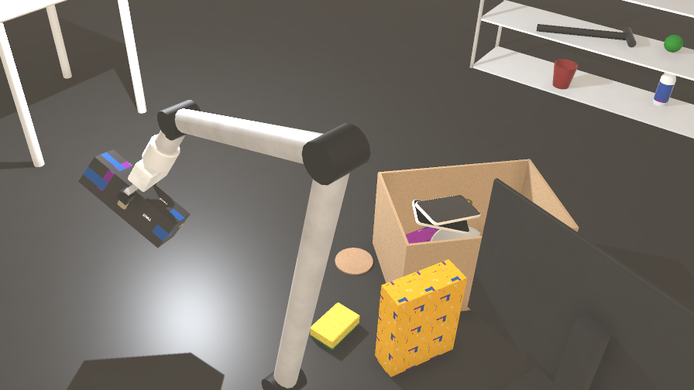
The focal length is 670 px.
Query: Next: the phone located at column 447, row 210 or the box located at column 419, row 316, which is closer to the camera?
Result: the box
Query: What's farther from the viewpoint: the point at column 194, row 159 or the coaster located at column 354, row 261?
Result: the point at column 194, row 159
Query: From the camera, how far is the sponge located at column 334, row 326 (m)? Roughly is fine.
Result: around 1.4 m
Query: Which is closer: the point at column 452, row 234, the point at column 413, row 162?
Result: the point at column 452, row 234
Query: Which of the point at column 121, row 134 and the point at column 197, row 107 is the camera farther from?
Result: the point at column 121, row 134
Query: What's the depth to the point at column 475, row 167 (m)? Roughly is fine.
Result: around 1.6 m
